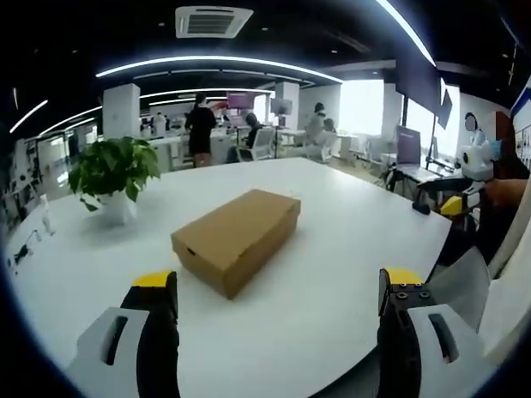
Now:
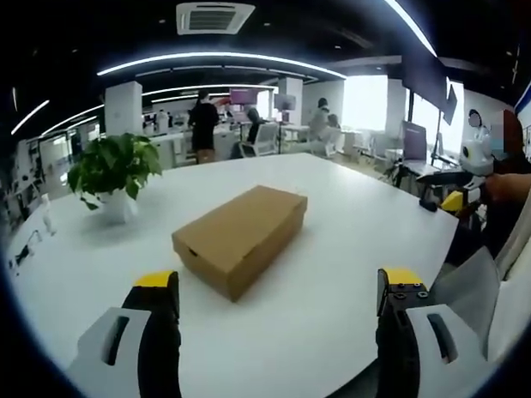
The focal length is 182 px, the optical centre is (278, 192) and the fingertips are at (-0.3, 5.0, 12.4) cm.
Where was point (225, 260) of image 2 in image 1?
[222, 258]
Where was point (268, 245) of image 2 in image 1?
[262, 246]
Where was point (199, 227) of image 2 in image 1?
[197, 228]
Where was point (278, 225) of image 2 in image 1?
[272, 226]
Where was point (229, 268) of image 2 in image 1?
[225, 265]
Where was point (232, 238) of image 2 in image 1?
[229, 238]
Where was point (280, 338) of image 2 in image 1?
[275, 334]
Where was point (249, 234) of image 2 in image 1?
[244, 235]
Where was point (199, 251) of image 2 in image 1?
[197, 250]
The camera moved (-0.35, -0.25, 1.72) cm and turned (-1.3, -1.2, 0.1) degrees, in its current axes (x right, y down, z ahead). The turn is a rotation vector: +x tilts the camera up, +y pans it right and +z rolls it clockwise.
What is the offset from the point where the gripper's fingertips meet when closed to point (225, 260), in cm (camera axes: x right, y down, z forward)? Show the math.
Match in image 1: (222, 258)
Lens distortion: small
Corrected for the turn = (222, 258) rotated by (1.3, 1.2, -0.1) degrees = (227, 253)
Shift in y = 253 - 260 = -7 px, too small to triangulate
Estimated depth ≈ 25.8 cm
Right of the camera ≈ -8.1 cm
Down from the camera ≈ 10.4 cm
From the fingertips = (right, down, depth) - fingertips = (-8.1, 10.4, 25.8) - (-0.3, 5.0, 12.4) = (-7.8, 5.4, 13.4) cm
Between the fingers? no
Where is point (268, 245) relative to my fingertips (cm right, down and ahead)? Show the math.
Match in image 1: (262, 246)
Lens distortion: small
Corrected for the turn = (262, 246) rotated by (1.3, 1.2, -0.1) degrees = (266, 241)
Shift in y = 241 - 245 = -4 px, too small to triangulate
Estimated depth ≈ 33.1 cm
Right of the camera ≈ -1.9 cm
Down from the camera ≈ 10.0 cm
From the fingertips = (right, down, depth) - fingertips = (-1.9, 10.0, 33.1) - (-0.3, 5.0, 12.4) = (-1.6, 5.0, 20.7) cm
Between the fingers? no
